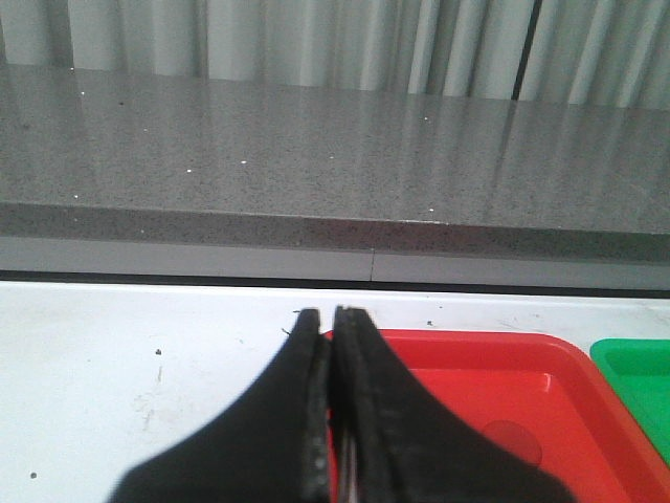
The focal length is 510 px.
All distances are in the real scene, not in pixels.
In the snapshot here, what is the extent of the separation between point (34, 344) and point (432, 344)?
14.91 inches

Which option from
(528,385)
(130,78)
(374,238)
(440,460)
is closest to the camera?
(440,460)

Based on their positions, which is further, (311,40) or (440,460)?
(311,40)

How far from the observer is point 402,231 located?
22.69 inches

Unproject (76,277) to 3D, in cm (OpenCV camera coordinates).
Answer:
(-29.7, 5.6, 59.3)

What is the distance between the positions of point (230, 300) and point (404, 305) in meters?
0.198

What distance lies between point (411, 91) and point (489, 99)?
18.1 cm

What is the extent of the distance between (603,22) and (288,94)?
0.696 m

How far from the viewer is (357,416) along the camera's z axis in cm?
8.2

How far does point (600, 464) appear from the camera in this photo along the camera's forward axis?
411 millimetres

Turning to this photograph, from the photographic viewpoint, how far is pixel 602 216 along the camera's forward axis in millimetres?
623

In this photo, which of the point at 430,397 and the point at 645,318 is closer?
the point at 430,397

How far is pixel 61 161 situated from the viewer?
644 millimetres

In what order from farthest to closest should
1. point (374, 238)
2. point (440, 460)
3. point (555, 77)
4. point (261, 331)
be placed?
point (555, 77), point (374, 238), point (261, 331), point (440, 460)

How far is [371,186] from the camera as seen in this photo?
0.655 meters

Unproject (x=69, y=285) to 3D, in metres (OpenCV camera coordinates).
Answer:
(-0.298, 0.064, 0.579)

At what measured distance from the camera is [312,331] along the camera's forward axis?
10.8cm

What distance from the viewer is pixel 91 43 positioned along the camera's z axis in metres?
1.093

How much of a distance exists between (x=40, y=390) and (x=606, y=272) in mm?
616

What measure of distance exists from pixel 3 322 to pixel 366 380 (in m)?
0.548

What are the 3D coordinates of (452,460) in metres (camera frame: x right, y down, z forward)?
(0.015, 0.029, 0.065)

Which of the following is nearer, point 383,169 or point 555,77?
point 383,169

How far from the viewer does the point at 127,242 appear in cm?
57.2
